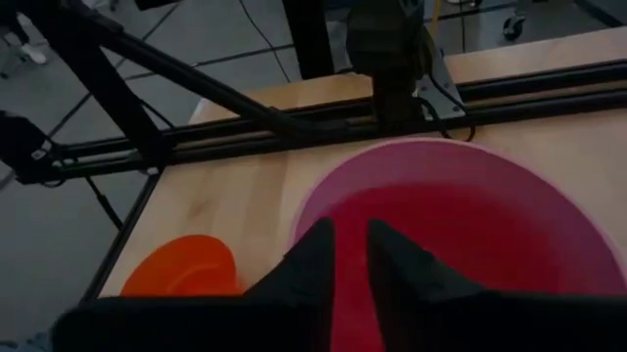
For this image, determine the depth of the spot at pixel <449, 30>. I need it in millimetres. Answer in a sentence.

It's roughly 1982 mm from the lens.

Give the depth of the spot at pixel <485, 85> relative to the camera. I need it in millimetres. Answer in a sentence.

It's about 438 mm away.

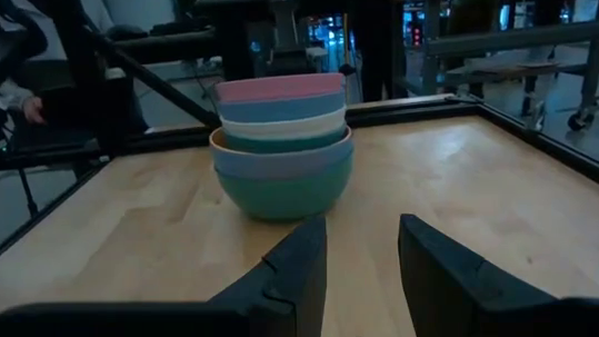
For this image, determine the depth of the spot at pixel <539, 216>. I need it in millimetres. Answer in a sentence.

It's roughly 373 mm from the lens.

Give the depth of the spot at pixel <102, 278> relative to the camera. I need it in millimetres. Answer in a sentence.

It's about 379 mm away.

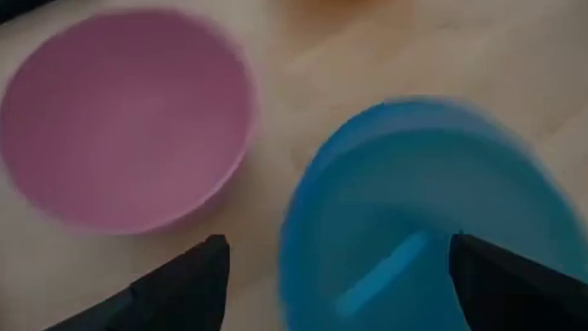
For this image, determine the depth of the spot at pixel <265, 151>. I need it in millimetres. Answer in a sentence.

It's roughly 302 mm from the lens.

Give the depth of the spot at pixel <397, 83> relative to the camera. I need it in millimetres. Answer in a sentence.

It's about 326 mm away.

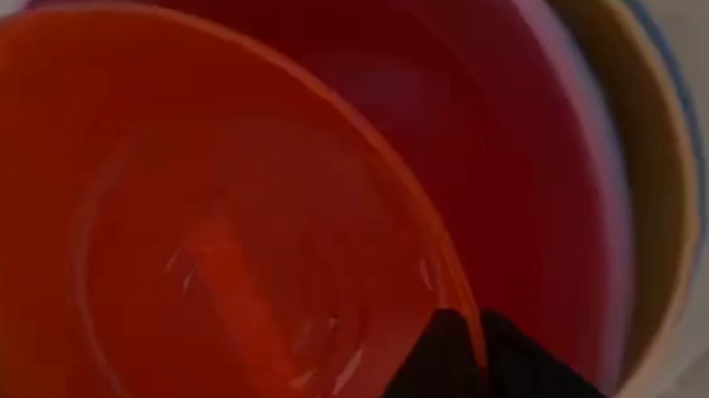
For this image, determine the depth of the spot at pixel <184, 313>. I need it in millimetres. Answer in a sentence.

It's roughly 141 mm from the lens.

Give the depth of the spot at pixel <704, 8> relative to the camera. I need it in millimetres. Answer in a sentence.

It's about 207 mm away.

